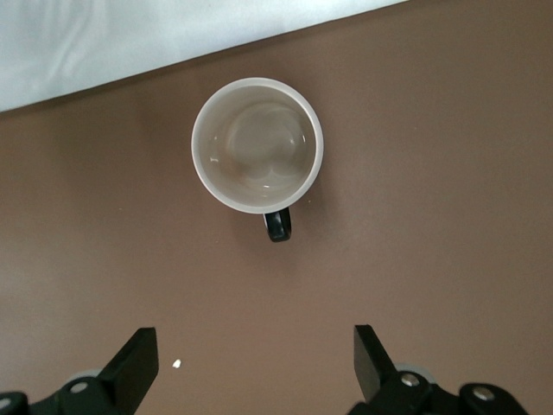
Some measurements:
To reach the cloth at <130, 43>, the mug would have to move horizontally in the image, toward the left.
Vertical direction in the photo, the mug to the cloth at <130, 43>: up.
